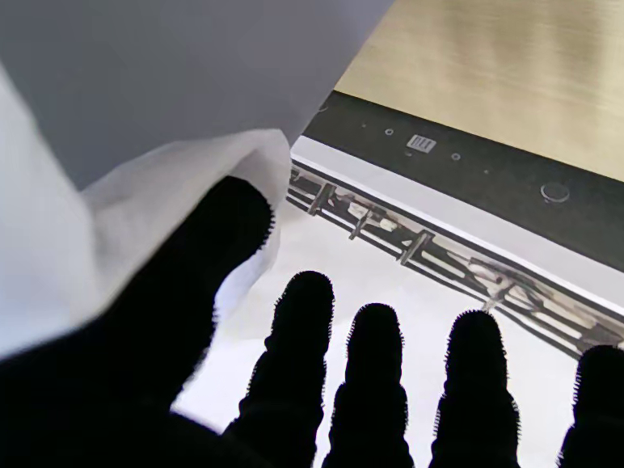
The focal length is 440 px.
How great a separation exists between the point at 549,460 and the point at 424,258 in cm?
18.2

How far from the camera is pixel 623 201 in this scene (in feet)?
1.224

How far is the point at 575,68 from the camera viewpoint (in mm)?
283

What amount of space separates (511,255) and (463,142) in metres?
0.135

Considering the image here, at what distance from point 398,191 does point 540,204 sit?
0.439 ft

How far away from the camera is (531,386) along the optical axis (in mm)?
325

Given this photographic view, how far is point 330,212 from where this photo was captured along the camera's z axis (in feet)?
1.509

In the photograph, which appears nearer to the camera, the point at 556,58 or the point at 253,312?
the point at 556,58

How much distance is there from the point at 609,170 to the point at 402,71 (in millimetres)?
191

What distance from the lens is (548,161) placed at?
419 mm

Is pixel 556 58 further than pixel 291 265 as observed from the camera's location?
No

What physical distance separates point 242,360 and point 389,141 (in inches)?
10.80

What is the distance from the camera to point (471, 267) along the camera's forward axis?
0.388 metres

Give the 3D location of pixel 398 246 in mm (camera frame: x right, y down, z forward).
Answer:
(83, 12, 422)

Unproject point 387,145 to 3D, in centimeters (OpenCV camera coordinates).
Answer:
(8.3, -9.6, 47.9)

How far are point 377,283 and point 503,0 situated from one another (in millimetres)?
241

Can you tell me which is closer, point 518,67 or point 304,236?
point 518,67

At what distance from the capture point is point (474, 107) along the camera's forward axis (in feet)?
1.247

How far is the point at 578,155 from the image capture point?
35.2 cm

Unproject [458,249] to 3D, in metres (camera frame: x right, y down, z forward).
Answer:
(0.135, 0.014, 0.402)

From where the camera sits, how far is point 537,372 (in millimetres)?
330
